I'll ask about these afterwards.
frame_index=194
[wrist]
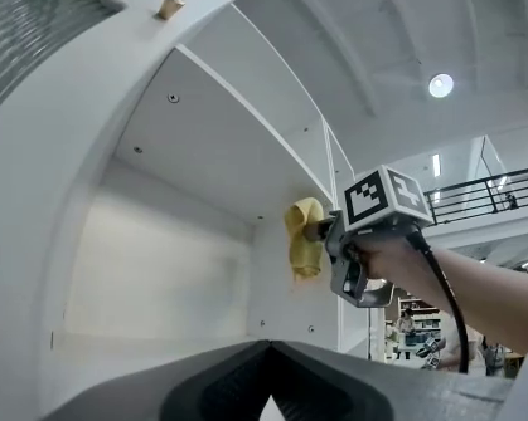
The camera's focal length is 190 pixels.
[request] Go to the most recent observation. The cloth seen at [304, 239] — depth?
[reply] Approx. 34.2 cm.
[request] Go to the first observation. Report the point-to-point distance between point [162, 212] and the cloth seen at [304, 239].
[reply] Approx. 28.0 cm.
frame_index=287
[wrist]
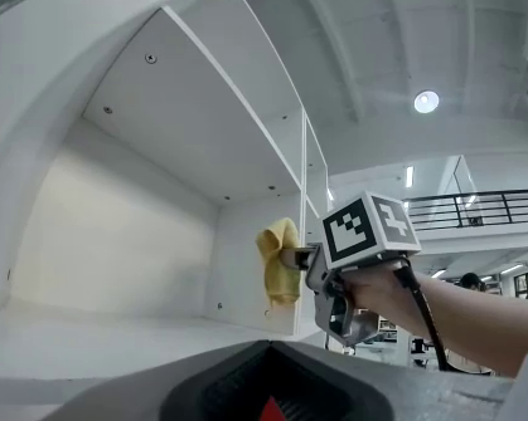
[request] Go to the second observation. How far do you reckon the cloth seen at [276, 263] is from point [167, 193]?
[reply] Approx. 27.9 cm.
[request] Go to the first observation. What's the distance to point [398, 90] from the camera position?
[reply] Approx. 270.0 cm.
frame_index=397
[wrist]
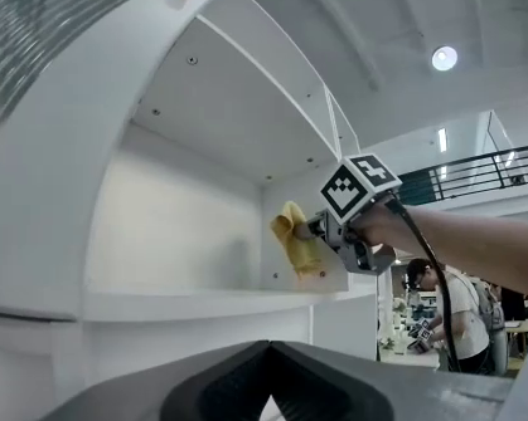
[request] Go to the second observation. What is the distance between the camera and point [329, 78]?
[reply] Approx. 285.0 cm.
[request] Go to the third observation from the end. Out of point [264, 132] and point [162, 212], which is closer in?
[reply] Point [264, 132].
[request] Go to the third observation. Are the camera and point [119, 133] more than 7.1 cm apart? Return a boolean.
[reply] True
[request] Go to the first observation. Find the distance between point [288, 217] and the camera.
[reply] Approx. 36.1 cm.
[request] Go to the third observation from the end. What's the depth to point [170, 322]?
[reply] Approx. 29.3 cm.
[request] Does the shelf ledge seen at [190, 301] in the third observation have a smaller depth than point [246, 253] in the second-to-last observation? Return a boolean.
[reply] True
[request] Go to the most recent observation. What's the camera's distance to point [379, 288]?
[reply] Approx. 127.2 cm.
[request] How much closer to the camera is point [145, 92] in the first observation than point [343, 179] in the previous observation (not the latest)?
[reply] 449.0 cm.
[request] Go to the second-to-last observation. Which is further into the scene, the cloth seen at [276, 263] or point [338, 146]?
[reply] Point [338, 146].
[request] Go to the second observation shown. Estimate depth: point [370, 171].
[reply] Approx. 443.7 cm.
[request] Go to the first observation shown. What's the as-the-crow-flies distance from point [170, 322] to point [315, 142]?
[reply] Approx. 56.7 cm.
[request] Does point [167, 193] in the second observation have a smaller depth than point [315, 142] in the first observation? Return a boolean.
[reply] True
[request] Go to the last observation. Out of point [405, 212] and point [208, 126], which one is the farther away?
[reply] Point [208, 126].
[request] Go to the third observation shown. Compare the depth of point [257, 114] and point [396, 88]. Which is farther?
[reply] Point [396, 88].
